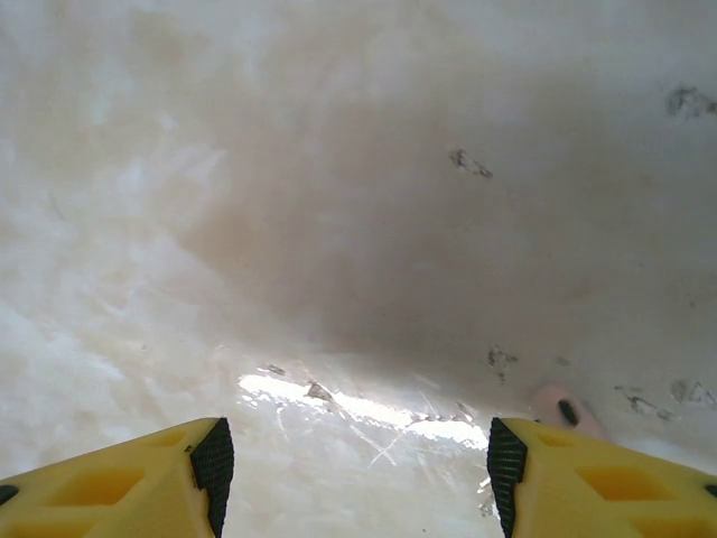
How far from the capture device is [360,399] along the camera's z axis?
0.439 ft

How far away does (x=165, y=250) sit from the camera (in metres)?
0.147

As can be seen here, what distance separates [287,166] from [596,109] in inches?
3.32

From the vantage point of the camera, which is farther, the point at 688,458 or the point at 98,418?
the point at 98,418

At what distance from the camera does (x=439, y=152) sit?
0.120m

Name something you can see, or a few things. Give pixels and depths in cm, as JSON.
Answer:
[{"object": "pale pink earbud", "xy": [564, 408], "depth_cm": 11.8}]

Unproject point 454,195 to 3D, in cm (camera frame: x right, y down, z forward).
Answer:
(2.6, -2.1, 12.0)

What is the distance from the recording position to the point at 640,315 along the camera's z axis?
11.1 cm

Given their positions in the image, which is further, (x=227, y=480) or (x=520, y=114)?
(x=520, y=114)

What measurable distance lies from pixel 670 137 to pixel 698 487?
0.265 ft

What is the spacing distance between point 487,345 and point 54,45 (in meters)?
0.174

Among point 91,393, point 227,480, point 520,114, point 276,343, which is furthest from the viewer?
point 91,393

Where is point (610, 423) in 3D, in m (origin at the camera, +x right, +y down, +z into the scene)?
(0.066, 0.039, 0.115)

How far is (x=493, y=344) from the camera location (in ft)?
0.399

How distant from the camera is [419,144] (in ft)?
0.397

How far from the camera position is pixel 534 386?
12.0 centimetres

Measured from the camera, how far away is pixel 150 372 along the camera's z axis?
15.4 cm

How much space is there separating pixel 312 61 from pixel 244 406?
0.109 meters
